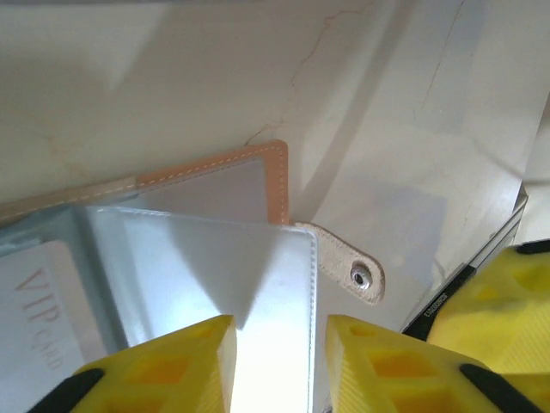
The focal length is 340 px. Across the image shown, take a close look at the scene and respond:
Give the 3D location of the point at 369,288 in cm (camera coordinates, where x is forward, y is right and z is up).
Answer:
(12.4, 3.5, -3.0)

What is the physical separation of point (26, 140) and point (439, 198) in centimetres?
27.4

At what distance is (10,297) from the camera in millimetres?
82

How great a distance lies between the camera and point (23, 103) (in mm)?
78

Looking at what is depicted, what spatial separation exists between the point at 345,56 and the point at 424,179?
13.1cm

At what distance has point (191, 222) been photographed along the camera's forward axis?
94 mm

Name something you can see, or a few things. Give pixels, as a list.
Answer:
- clear leaf (215, 258)

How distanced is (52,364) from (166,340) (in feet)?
0.15

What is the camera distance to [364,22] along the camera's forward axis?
14.7cm

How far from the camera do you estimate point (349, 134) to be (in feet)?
0.54

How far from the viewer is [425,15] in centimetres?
17.7

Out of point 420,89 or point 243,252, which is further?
point 420,89

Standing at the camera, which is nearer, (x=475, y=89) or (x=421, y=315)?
(x=475, y=89)

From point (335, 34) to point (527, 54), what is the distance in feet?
0.90

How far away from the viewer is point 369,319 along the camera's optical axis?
0.26 meters

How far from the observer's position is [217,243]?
0.306ft

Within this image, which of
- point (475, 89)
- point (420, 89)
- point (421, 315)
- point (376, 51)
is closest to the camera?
point (376, 51)

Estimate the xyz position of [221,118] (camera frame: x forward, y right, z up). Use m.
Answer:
(0.115, -0.018, 0.030)
